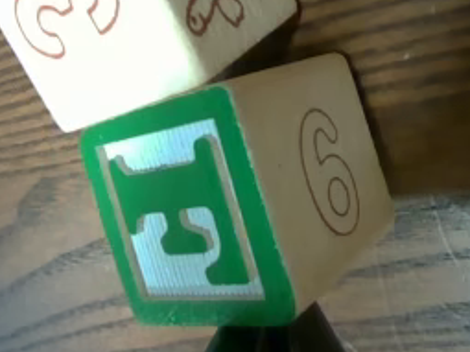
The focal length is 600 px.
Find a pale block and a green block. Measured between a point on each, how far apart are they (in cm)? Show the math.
Pale block: pixel (242, 196), depth ~ 7.5 cm
Green block: pixel (185, 216), depth ~ 8.0 cm
Offset across the image ~ 0.9 cm
Depth offset = 8.0 - 7.5 = 0.5 cm
Distance = sqrt(offset across the image**2 + depth offset**2) = sqrt(0.9**2 + 0.5**2) = 1.0 cm
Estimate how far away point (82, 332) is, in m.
0.175
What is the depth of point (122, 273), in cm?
8.9
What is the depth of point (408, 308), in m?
0.115
